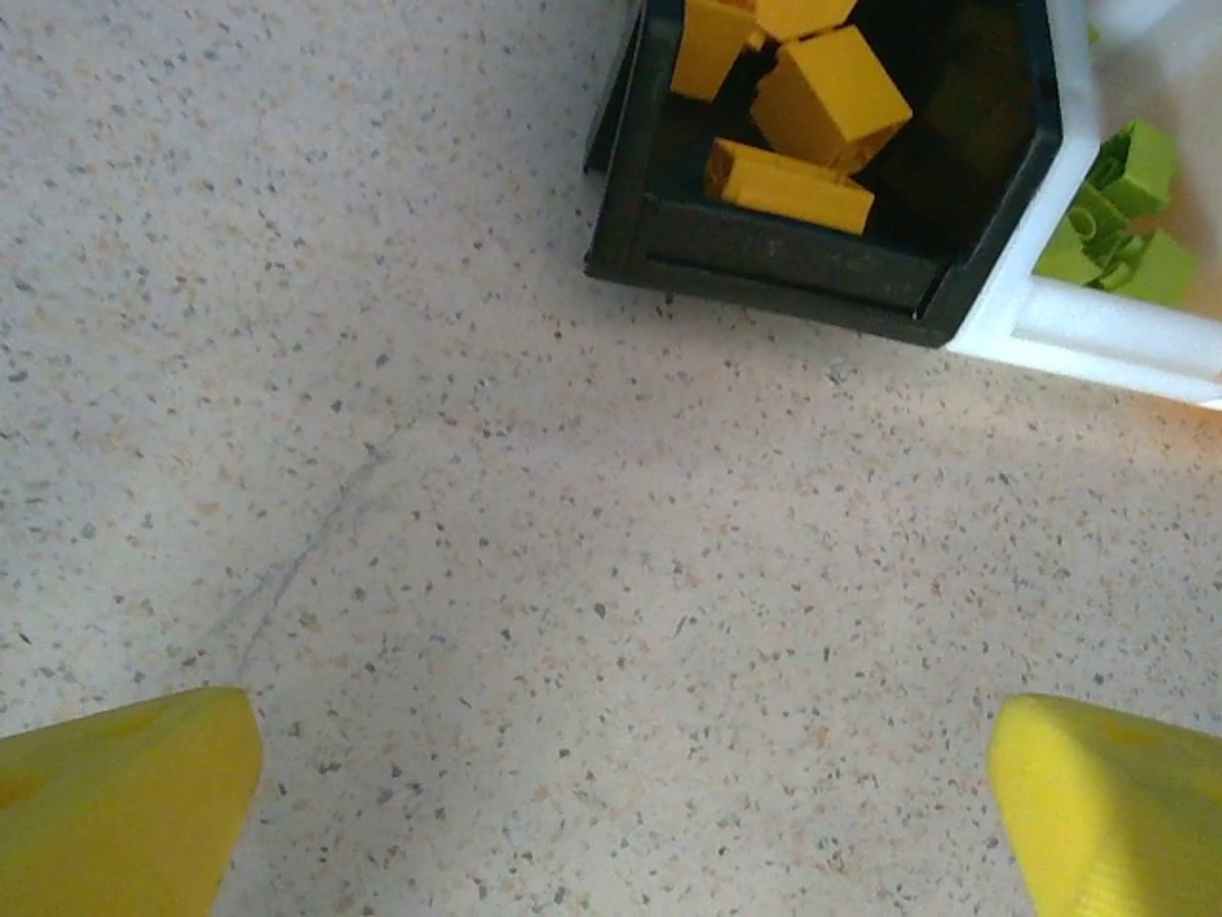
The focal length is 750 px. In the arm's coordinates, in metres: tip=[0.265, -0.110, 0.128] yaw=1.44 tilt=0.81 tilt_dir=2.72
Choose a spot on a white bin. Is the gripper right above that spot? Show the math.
White bin: at (1152, 67)
Going straight down, the gripper lands at: (498, 705)
Gap right in the image ≈ 0.253 m
Gap up in the image ≈ 0.253 m
Image right, in the arm's axes = (cos(yaw), sin(yaw)) = (cos(1.44), sin(1.44)) = (0.130, 0.991)
Image up, in the arm's axes = (-sin(yaw), cos(yaw)) = (-0.991, 0.130)
Move = gap right * image right + gap up * image up = 0.253 * (0.130, 0.991) + 0.253 * (-0.991, 0.130) = (-0.218, 0.284) m
New position = tip + move = (0.265, -0.110) + (-0.218, 0.284) = (0.047, 0.174) m
Distance to move = sqrt((-0.218)^2 + 0.284^2) = 0.358 m
Lined up (within 0.02 m)? 0.358 >= 0.02, so no
